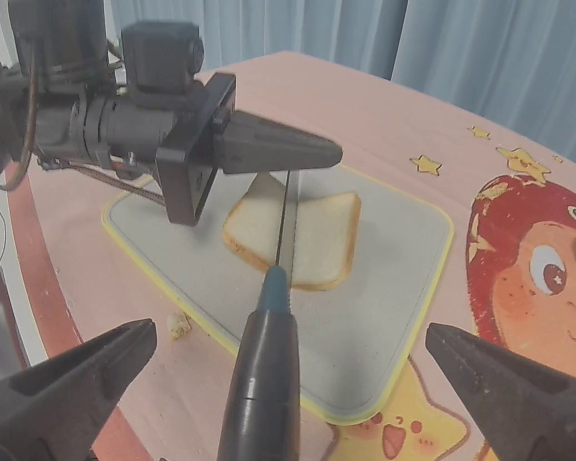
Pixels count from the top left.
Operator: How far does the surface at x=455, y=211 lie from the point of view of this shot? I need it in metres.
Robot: 0.249
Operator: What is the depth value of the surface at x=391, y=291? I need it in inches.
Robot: 7.5
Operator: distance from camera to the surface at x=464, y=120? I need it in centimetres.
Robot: 38.4
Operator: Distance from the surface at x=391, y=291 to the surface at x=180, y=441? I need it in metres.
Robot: 0.156
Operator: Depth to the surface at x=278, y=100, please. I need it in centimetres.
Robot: 39.3
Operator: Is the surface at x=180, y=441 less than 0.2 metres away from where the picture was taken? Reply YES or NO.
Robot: YES
